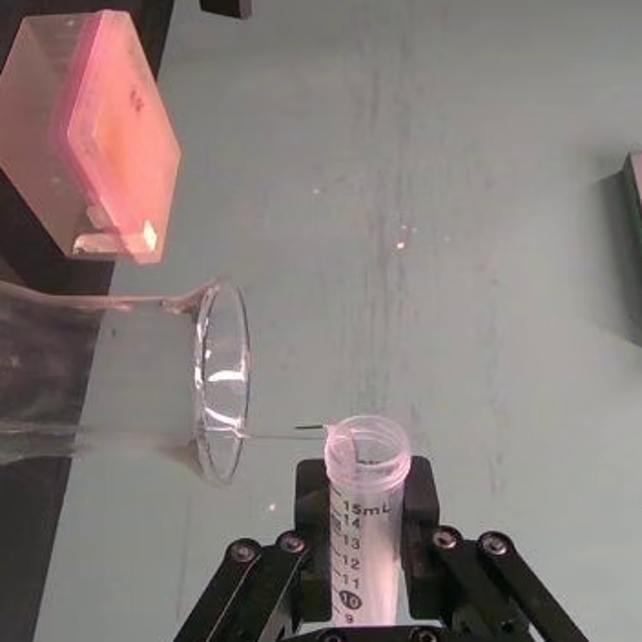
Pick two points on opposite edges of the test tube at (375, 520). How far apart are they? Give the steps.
True size ≈ 1.4 cm
Edges: (331, 520), (400, 520)
Apparent size = 400 − 331 = 69 px
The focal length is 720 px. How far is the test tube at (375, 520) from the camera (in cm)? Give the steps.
Distance = focal length × true size / apparent size = 720 × 1.4 / 69 = 14.6 cm
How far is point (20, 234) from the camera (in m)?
0.37
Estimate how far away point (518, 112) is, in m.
0.97
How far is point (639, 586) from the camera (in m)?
0.68
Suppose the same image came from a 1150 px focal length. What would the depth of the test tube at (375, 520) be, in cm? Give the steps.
Distance = focal length × true size / apparent size = 1150 × 1.4 / 69 = 23.3 cm
